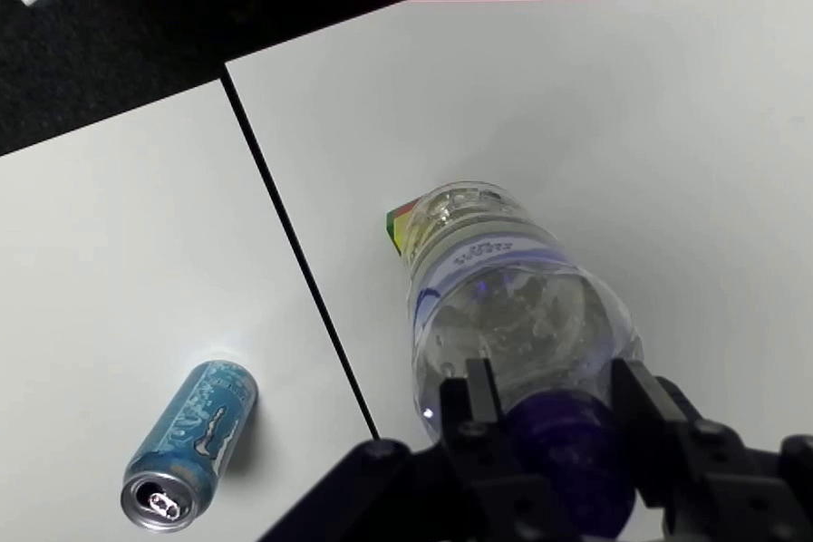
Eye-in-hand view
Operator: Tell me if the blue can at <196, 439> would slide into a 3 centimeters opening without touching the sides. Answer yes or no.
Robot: no
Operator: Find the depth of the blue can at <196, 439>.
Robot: about 467 millimeters
